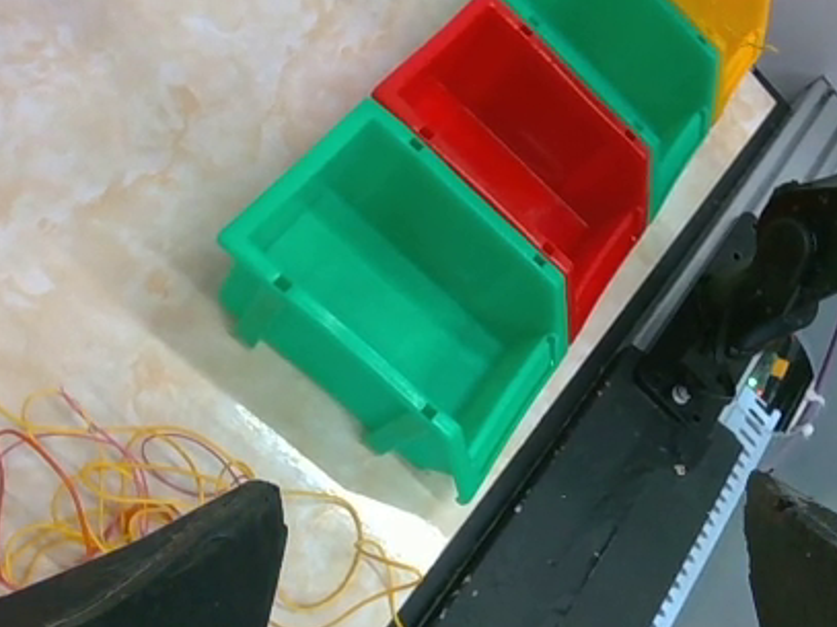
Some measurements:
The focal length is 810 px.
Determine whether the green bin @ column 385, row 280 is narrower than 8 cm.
No.

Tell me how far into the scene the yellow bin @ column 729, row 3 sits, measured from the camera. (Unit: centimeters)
64.5 cm.

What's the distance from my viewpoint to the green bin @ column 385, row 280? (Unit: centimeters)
47.7 cm.

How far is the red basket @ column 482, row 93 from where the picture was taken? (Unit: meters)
0.526 m.

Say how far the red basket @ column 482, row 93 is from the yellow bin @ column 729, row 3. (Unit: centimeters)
25.8 cm.

